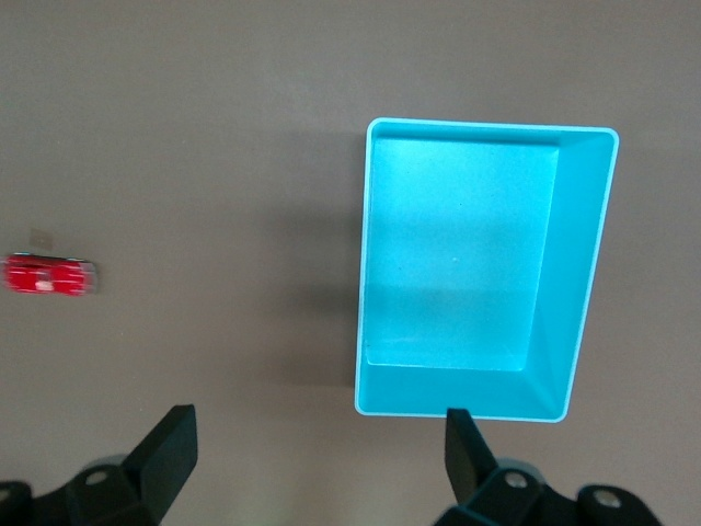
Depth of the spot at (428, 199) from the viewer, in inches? 20.2 in.
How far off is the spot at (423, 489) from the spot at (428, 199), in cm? 41.4 cm.
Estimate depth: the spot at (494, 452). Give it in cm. 59.4 cm.
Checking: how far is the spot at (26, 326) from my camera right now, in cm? 56.3 cm.
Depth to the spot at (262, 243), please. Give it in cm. 53.1 cm.
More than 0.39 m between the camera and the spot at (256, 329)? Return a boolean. True
